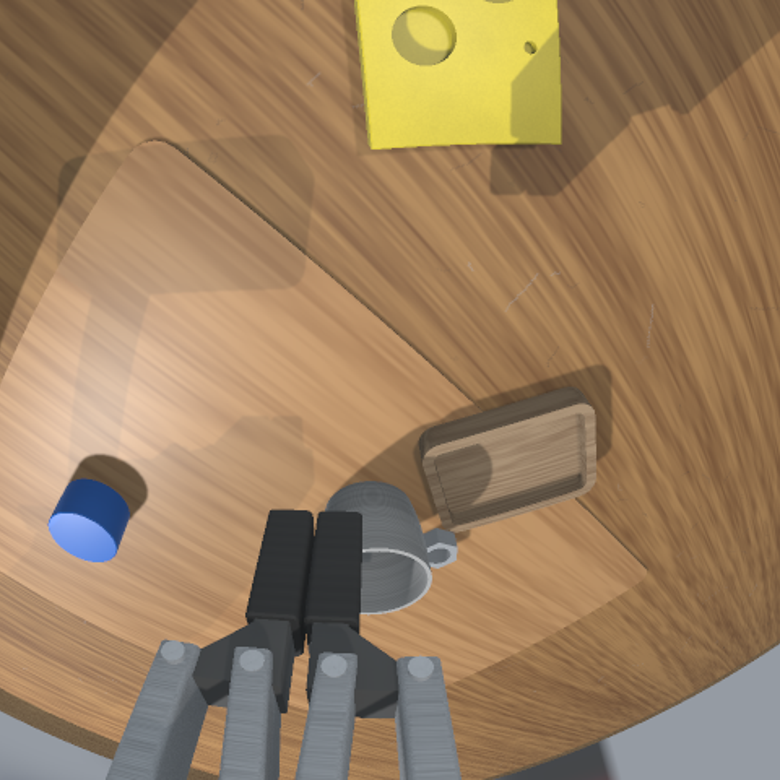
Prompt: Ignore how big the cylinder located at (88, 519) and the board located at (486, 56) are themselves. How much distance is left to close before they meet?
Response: 20 cm

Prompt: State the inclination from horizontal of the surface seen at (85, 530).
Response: 0 deg

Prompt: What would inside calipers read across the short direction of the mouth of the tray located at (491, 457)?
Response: 5 cm

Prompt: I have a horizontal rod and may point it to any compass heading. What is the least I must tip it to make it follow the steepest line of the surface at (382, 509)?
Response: 85 deg

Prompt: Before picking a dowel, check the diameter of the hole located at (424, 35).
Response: 2 cm

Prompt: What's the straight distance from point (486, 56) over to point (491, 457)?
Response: 16 cm

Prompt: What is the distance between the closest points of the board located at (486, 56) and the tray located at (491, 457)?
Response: 10 cm

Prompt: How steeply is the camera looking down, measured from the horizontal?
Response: 56 deg

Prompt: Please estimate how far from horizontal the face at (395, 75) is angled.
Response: 0 deg

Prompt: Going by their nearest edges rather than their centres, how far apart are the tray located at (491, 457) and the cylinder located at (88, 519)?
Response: 15 cm

